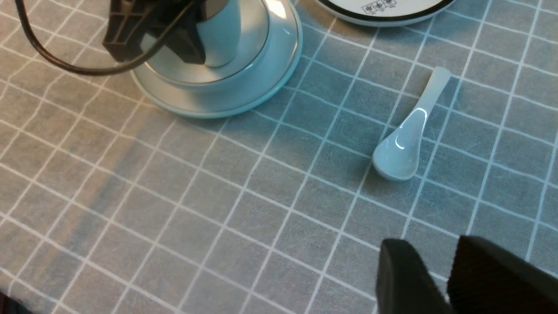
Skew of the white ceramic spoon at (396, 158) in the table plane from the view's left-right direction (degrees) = 53
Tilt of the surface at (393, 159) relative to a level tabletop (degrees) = 13
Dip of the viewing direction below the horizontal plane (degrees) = 66
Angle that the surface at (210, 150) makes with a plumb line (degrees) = 90
